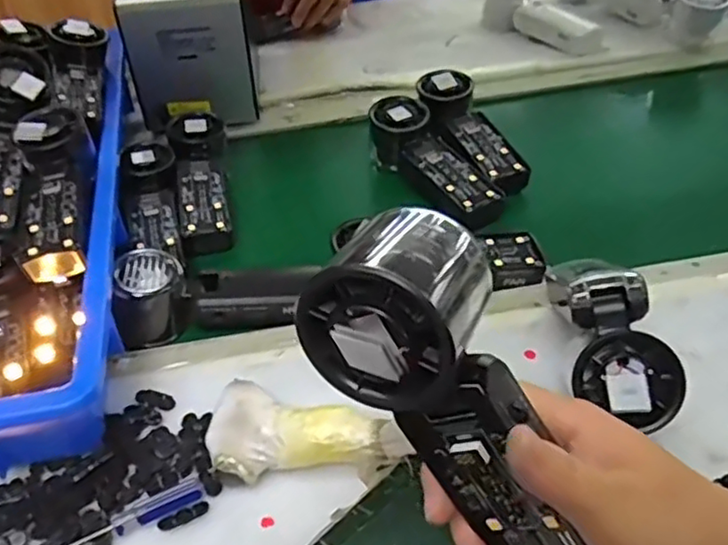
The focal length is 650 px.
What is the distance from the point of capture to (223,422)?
389mm

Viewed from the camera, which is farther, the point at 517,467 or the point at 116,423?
the point at 116,423

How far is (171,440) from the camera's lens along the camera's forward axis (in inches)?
16.31

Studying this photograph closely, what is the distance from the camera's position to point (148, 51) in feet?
2.18

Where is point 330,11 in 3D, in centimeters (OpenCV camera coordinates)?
(-4.6, -34.9, 87.2)

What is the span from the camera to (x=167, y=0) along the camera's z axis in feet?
2.09

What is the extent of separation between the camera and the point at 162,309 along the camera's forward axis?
1.590 feet

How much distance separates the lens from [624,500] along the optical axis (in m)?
0.24

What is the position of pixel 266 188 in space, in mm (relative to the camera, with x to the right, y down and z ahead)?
(-121, -104, 798)

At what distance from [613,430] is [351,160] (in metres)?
0.54

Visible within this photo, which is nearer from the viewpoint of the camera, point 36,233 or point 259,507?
point 259,507

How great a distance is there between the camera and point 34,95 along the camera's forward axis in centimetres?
54.7

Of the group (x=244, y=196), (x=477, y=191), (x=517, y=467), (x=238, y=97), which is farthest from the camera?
(x=244, y=196)

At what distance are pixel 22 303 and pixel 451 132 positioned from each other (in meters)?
0.42

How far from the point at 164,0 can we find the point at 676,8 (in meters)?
0.59

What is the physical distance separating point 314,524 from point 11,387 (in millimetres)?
222

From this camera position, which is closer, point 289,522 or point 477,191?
point 289,522

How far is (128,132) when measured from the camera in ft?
2.40

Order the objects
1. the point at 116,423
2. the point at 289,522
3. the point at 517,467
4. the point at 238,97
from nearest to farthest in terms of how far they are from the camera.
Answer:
the point at 517,467 → the point at 289,522 → the point at 116,423 → the point at 238,97

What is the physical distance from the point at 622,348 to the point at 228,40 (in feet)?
1.61

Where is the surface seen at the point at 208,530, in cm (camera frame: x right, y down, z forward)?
(-9.0, 14.8, 37.2)

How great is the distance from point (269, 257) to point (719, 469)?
1.849 ft

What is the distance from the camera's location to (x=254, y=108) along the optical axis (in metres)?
0.72
